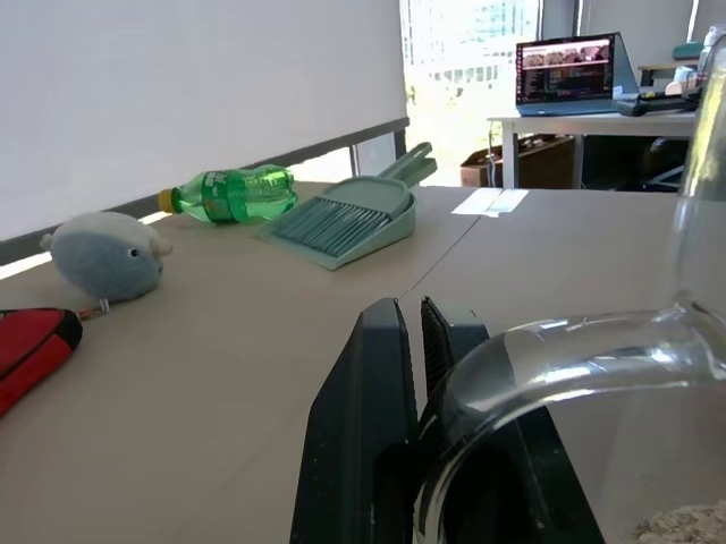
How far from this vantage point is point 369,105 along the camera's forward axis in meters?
1.257

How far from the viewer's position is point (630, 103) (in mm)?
1218

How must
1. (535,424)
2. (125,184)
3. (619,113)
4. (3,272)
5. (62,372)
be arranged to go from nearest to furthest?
(535,424) → (62,372) → (3,272) → (125,184) → (619,113)

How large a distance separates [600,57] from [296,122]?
3.422 ft

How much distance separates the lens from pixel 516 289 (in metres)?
0.320

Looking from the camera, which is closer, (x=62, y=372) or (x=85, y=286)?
(x=62, y=372)

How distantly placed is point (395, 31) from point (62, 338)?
1317 millimetres

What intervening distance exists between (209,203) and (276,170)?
8.7 centimetres

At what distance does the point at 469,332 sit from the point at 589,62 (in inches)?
65.56

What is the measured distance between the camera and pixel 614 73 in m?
1.391

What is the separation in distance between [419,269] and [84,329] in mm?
261

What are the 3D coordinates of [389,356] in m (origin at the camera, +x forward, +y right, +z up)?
(0.071, 0.004, -0.013)

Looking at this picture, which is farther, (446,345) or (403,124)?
(403,124)

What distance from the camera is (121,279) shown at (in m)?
0.350

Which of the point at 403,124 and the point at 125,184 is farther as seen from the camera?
the point at 403,124

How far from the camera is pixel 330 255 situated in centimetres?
40.5

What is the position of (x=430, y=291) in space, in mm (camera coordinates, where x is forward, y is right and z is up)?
(335, 50, -13)

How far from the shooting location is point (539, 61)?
148.0 cm

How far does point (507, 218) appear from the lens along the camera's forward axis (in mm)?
466

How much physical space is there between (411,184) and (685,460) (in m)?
0.410

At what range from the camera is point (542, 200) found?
510 millimetres

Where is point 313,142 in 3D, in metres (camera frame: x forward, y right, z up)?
(1.083, -0.122, 0.322)

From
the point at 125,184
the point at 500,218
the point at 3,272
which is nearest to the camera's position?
the point at 500,218
